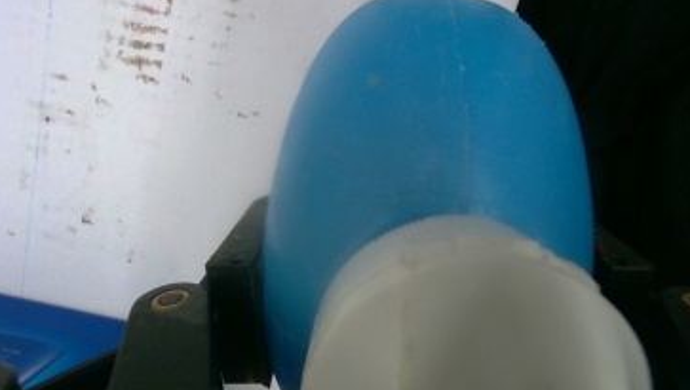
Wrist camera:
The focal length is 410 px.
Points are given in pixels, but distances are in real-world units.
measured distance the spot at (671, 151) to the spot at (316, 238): 37.0 cm
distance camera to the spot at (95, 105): 29.7 cm
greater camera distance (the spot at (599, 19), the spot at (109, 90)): the spot at (599, 19)
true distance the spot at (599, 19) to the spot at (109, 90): 39.5 cm
